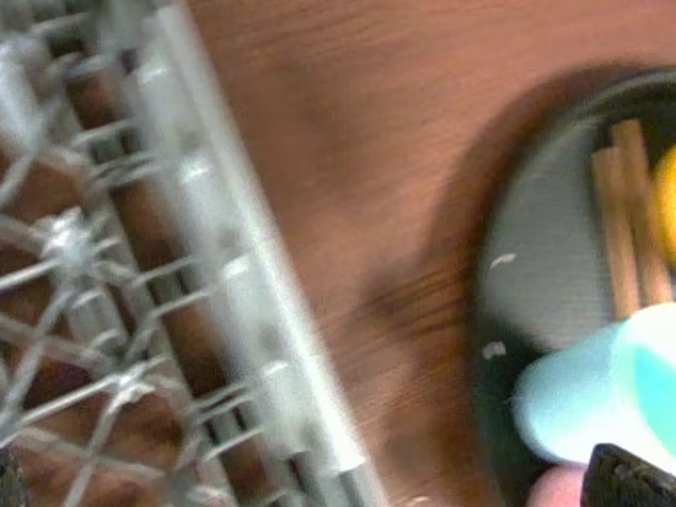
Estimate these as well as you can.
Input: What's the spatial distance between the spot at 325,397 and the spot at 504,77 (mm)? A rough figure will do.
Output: about 249 millimetres
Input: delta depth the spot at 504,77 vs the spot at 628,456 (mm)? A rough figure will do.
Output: about 266 millimetres
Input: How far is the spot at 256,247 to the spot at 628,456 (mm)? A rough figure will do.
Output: about 123 millimetres
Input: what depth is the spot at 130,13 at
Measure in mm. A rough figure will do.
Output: about 216 millimetres
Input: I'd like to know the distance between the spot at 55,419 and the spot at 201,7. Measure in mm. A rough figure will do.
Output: about 209 millimetres
